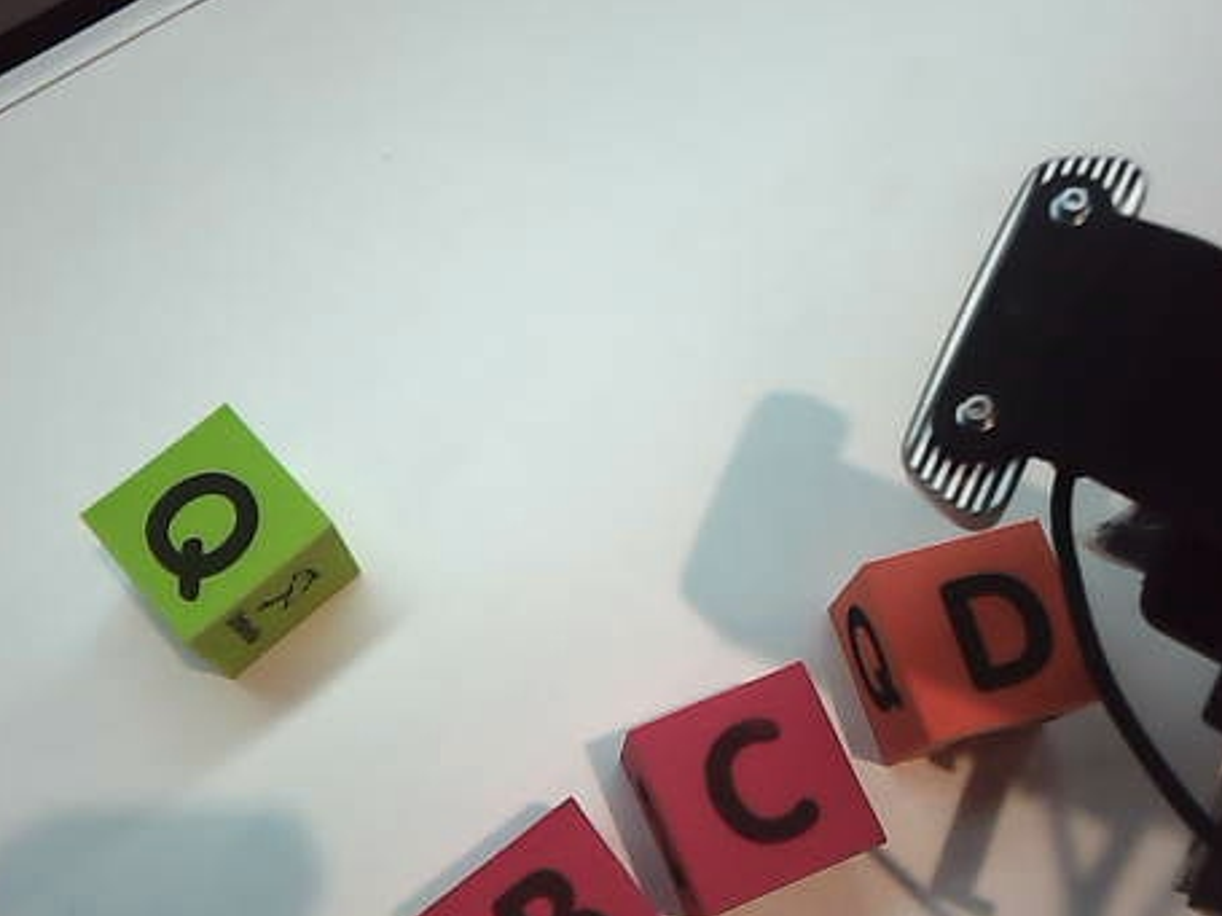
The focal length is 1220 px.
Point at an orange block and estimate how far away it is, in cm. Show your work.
Location: (952, 629)
Opposite edges: (930, 546), (986, 732)
Span in the image = sqrt((986 - 930)^2 + (732 - 546)^2) = 194 px
Physical span: about 5.1 cm
Depth = focal length * physical span / span in the image = 1220 * 5.1 / 194 = 32.1 cm
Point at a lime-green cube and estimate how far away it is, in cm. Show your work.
Location: (232, 549)
Opposite edges: (156, 457), (293, 627)
Span in the image = sqrt((293 - 156)^2 + (627 - 457)^2) = 218 px
Physical span: about 6.6 cm
Depth = focal length * physical span / span in the image = 1220 * 6.6 / 218 = 36.9 cm
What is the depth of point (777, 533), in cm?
39.0
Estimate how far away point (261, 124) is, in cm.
44.4
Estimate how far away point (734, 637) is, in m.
0.379
